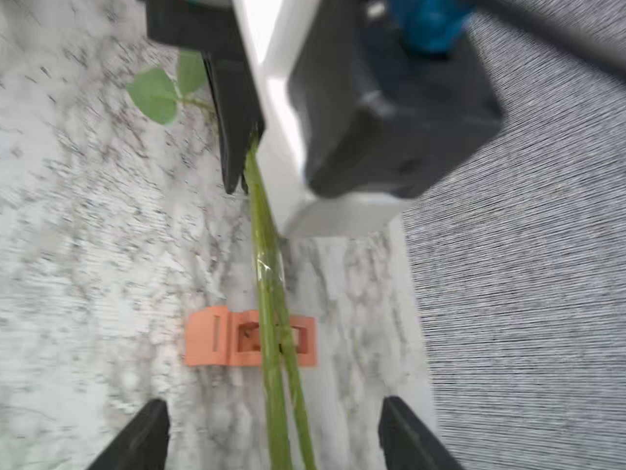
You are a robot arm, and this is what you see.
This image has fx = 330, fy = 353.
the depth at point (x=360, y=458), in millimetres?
406 millimetres.

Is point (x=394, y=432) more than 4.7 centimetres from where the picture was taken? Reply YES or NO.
YES.

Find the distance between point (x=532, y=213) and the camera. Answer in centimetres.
54.8 centimetres.

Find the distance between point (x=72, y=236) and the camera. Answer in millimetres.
252 millimetres.

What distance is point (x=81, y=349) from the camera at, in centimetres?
23.5 centimetres.

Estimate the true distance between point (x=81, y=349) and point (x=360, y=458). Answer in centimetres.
33.8 centimetres.

